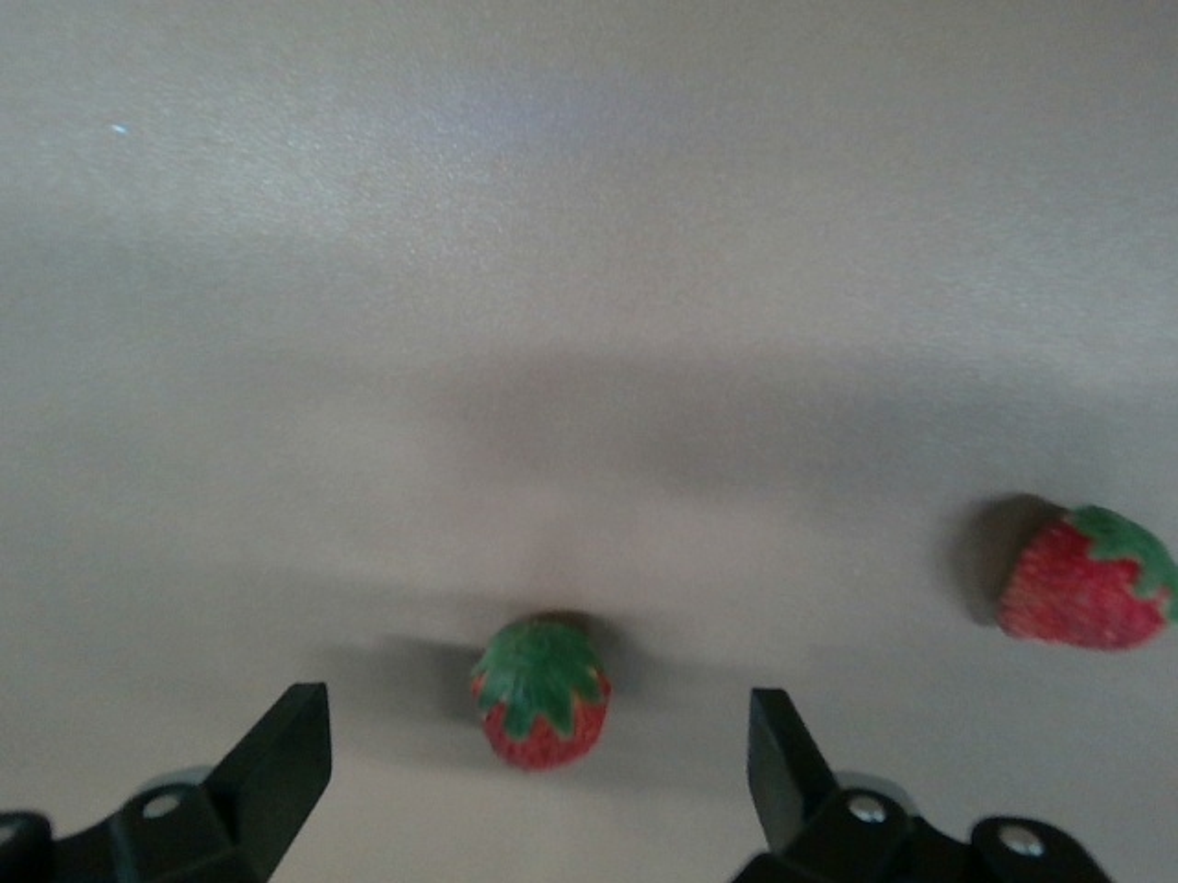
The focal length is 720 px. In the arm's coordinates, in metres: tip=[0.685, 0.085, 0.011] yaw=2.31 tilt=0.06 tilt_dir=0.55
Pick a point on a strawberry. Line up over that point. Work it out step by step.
Strawberry: pixel (1094, 580)
Where the gripper would land: (546, 703)
Offset right in the image ≈ 0.116 m
Offset up in the image ≈ 0.032 m
Image right, in the arm's axes = (cos(yaw), sin(yaw)) = (cos(2.31), sin(2.31)) = (-0.674, 0.739)
Image up, in the arm's axes = (-sin(yaw), cos(yaw)) = (-0.739, -0.674)
Move = offset right × image right + offset up × image up = 0.116 × (-0.674, 0.739) + 0.032 × (-0.739, -0.674) = (-0.102, 0.064) m
New position = tip + move = (0.685, 0.085) + (-0.102, 0.064) = (0.583, 0.149) m
Length of the move = √((-0.102)² + 0.064²) = 0.120 m
Lined up already (within 0.02 m)? 0.120 ≥ 0.02, so no
